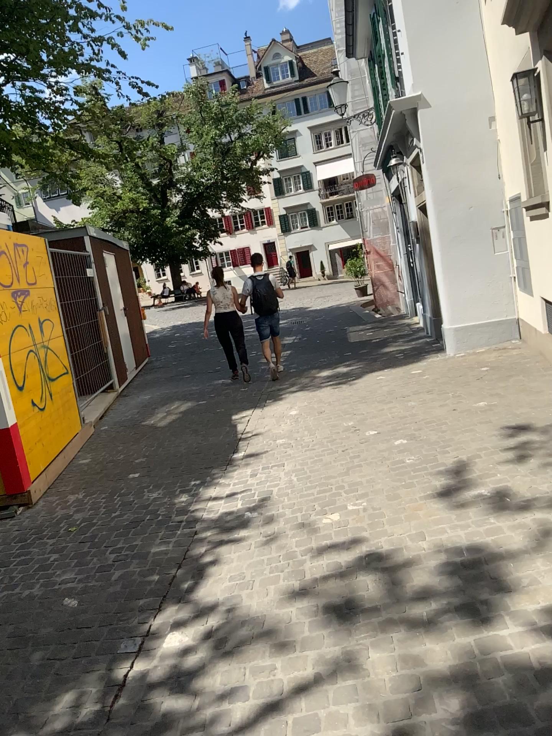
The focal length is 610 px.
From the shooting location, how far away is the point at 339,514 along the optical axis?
343 centimetres

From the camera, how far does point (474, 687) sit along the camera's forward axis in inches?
74.8

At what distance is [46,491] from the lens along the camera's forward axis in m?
4.85

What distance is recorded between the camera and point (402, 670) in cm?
206

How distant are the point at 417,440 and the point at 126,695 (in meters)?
2.64

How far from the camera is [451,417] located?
15.1 feet

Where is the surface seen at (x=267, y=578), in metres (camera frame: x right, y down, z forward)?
(-0.05, 1.00, 2.91)

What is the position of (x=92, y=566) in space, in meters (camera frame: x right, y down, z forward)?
(-1.03, 1.12, 3.43)

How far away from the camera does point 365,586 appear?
262 centimetres

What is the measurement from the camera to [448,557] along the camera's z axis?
8.77ft

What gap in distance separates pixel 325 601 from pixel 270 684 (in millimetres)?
507

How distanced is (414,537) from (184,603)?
3.69ft

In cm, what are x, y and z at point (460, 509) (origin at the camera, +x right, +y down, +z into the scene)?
(92, 72, 311)

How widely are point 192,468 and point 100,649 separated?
232 cm

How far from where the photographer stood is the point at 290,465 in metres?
4.50

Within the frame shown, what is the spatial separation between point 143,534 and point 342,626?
1.73m

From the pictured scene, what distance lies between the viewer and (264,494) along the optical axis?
4.05 m
